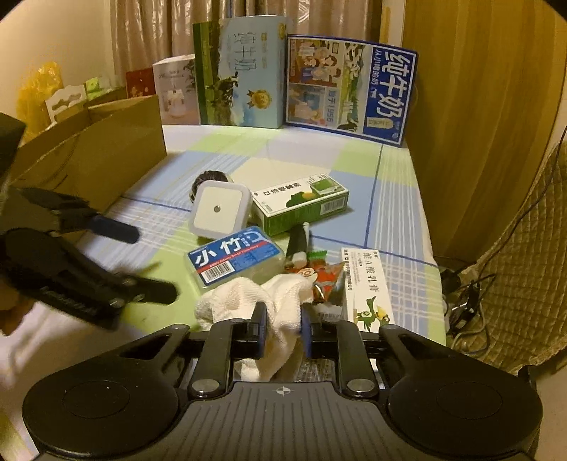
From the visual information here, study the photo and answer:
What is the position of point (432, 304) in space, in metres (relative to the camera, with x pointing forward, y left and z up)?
(0.234, -0.151, -0.059)

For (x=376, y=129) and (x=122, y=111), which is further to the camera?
(x=376, y=129)

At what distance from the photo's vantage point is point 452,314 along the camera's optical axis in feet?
1.75

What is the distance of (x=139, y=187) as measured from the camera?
387 millimetres

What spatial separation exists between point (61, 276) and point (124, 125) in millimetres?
321

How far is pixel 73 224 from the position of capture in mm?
169

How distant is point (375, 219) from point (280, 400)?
0.31m

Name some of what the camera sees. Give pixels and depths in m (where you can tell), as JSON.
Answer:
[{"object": "white cloth", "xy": [247, 301]}, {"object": "blue-labelled box", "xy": [236, 260], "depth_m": 0.232}]

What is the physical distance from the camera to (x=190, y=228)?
0.933 feet

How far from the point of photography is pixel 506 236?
55.1cm

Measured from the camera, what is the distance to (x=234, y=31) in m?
0.42

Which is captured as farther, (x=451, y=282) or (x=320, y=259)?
(x=451, y=282)

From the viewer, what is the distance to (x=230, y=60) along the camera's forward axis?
472mm

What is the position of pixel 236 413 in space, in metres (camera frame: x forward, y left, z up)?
(0.048, 0.010, -0.036)

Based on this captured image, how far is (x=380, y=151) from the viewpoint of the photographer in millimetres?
499

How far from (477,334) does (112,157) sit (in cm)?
87.0

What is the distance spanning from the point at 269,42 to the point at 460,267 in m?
0.90

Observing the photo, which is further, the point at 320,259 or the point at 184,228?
the point at 184,228
